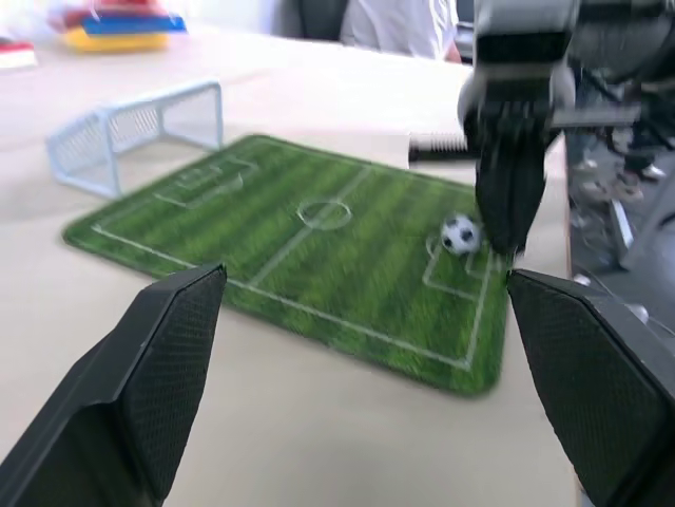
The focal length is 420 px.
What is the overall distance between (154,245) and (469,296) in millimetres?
167

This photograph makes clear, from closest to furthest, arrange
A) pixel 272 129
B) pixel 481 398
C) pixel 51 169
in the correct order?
pixel 481 398 < pixel 51 169 < pixel 272 129

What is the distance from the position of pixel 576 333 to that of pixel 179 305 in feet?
0.231

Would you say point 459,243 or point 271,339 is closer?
point 271,339

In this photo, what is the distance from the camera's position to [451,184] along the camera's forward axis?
31.9cm

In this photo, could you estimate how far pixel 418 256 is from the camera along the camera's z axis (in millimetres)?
233

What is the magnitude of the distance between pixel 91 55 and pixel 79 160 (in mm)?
446

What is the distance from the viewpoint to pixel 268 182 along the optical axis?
299 mm

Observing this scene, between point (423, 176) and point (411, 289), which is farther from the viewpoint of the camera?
point (423, 176)

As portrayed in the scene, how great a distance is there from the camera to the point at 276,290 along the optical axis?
7.89 inches

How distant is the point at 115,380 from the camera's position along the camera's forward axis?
0.058 metres

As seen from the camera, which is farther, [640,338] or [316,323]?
[316,323]

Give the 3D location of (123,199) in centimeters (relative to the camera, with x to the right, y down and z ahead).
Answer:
(-13.5, -3.6, 26.2)

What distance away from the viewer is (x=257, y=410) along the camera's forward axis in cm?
14.9

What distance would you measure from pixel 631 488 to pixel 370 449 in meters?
0.089

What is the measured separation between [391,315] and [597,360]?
0.412 ft

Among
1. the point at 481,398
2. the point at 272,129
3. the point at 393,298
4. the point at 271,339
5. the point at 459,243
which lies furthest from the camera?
the point at 272,129

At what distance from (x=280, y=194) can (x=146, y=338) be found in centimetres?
22.6

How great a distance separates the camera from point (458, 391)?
157 mm

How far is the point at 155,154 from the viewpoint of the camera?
1.084ft

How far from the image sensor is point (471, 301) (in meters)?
0.202

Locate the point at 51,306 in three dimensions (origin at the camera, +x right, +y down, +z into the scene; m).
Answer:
(-0.127, 0.023, 0.183)

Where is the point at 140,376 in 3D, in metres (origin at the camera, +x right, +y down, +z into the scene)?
(-0.029, 0.018, 0.061)
